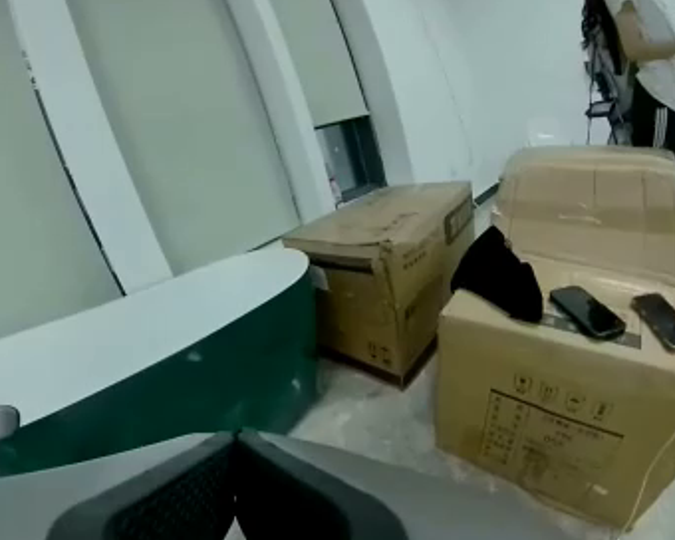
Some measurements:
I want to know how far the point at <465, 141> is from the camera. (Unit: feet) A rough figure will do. The point at <465, 141> sits about 8 feet away.
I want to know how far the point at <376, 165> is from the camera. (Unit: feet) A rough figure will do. The point at <376, 165> sits about 7 feet away.
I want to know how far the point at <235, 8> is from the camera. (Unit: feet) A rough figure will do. The point at <235, 8> sits about 4 feet away.
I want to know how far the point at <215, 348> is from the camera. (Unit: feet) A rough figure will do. The point at <215, 348> sits about 2 feet away.
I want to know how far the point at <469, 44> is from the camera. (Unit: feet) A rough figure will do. The point at <469, 44> sits about 8 feet away.
